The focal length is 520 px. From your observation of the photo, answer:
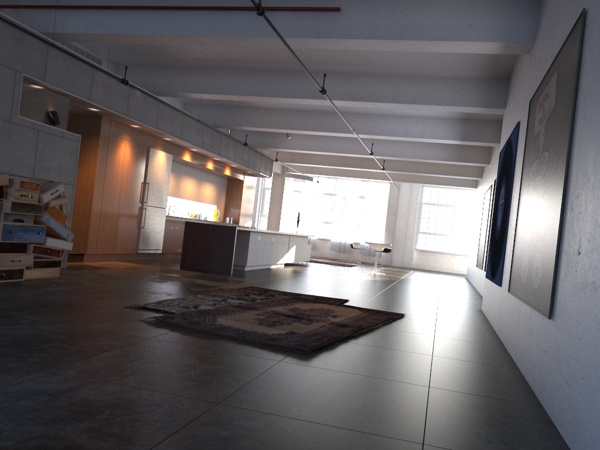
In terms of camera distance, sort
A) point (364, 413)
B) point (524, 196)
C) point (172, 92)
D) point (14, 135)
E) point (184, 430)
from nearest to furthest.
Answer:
point (184, 430) < point (364, 413) < point (524, 196) < point (14, 135) < point (172, 92)

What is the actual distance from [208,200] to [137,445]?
13559 mm

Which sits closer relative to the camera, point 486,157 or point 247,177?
point 486,157

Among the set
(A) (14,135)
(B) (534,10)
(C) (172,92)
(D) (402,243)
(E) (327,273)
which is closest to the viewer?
(B) (534,10)

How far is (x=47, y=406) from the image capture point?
2502mm

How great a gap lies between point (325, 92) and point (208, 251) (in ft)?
13.8

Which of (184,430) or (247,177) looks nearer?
(184,430)

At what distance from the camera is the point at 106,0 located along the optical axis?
7337mm

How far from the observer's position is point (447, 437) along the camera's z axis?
2.69 m

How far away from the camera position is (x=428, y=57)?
820 cm

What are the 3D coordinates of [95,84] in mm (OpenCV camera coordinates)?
(-3733, -2494, 8532)

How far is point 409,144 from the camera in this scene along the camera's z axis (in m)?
14.9

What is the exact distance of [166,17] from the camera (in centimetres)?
712

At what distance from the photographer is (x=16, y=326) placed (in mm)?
4040

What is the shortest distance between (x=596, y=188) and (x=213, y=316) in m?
3.75

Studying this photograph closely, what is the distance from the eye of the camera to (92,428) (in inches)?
91.3

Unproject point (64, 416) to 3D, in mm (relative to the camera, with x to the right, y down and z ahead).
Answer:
(-1198, 837, 2412)

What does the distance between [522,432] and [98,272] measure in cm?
705

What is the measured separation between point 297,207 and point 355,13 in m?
18.2

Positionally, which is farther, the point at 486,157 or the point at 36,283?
the point at 486,157

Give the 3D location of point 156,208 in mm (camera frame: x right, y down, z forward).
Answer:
(-3673, -610, 11522)

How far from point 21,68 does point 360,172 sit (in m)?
15.1

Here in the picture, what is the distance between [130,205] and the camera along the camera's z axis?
35.1 ft
